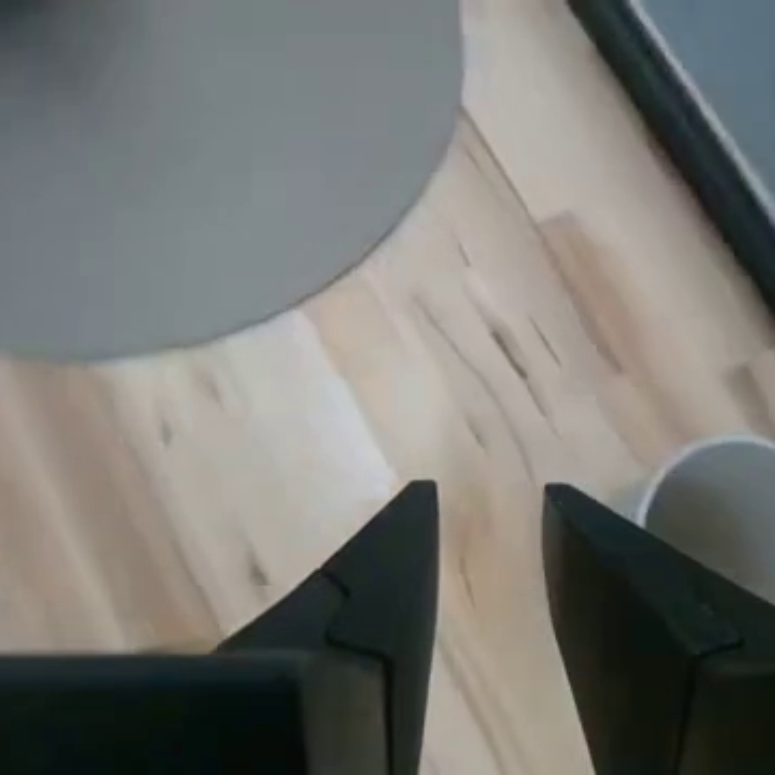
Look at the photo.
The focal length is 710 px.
Guess how far the cup at (748, 528) is from the lens. No need to be exact.
Answer:
27cm, roughly.
Should you shift left or right to be lined up with the cup at (748, 528)?
Answer:
Right, as far as I can tell.
in my own camera frame should I move up or down so I'm pointing straight at the cup at (748, 528)
Answer:
Looks like down.
